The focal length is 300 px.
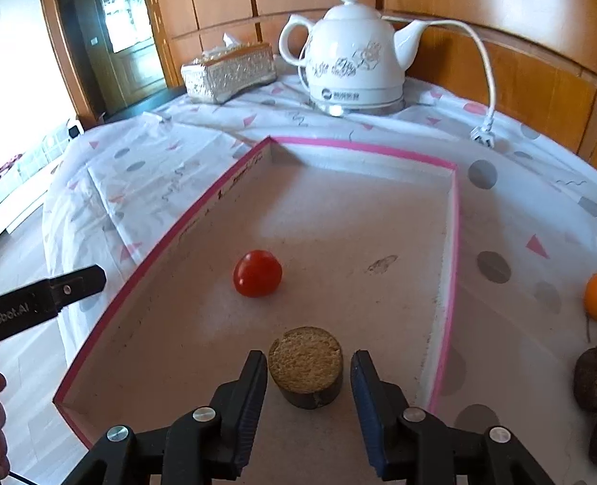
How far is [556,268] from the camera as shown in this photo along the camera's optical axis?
0.569 ft

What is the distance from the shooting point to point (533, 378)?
0.120 meters

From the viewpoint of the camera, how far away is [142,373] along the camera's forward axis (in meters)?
0.149

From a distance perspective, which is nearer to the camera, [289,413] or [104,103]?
[289,413]

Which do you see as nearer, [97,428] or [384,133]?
[97,428]

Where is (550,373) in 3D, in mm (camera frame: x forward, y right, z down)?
(120, 158, 75)

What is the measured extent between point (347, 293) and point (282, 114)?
0.303m

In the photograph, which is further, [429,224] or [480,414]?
[429,224]

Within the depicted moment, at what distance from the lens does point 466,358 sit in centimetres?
13.7

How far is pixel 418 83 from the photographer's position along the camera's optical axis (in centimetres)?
40.5

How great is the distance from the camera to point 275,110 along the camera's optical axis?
0.399 metres

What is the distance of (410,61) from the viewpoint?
334mm

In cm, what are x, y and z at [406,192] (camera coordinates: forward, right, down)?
(24.1, 9.2, -4.5)

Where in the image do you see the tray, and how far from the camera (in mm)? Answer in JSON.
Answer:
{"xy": [453, 232], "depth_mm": 170}

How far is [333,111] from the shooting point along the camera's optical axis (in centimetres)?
40.0

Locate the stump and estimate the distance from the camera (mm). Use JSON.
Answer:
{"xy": [306, 367], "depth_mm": 120}

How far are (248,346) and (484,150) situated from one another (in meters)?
0.280

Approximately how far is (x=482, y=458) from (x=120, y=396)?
18.6cm

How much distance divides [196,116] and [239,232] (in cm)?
36.2
